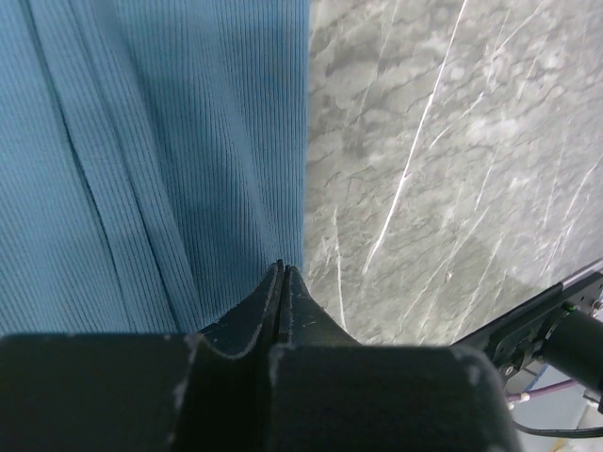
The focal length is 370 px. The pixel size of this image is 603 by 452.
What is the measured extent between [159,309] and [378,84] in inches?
5.21

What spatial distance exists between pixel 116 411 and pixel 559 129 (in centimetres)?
31.6

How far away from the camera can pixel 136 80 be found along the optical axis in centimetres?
11.1

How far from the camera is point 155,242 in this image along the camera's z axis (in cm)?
12.9

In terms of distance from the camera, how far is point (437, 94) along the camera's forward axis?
7.33 inches

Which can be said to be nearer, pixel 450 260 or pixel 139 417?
pixel 139 417

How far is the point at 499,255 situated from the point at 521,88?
0.125 m

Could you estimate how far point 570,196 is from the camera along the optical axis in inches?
12.18

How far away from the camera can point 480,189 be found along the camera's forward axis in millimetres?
237

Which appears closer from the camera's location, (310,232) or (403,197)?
(310,232)

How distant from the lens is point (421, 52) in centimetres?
17.1

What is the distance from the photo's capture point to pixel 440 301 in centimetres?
26.2

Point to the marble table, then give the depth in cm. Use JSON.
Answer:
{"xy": [452, 141], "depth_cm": 20.6}

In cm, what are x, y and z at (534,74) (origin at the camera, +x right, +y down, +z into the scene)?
(14.3, -9.3, 22.2)

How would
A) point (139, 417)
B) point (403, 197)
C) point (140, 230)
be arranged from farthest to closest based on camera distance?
point (403, 197), point (140, 230), point (139, 417)

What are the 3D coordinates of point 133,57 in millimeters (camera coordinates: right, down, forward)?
(-50, -51, 109)

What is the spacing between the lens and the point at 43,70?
98 millimetres
